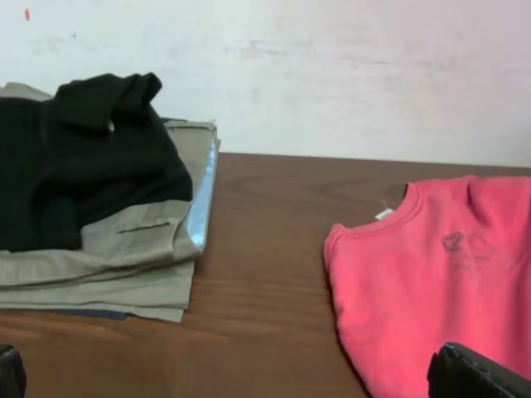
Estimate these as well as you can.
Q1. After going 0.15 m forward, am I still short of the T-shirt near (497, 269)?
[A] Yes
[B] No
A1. [A]

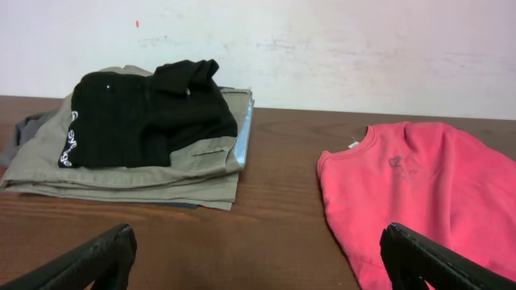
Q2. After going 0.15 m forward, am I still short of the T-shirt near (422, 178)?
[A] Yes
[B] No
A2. [A]

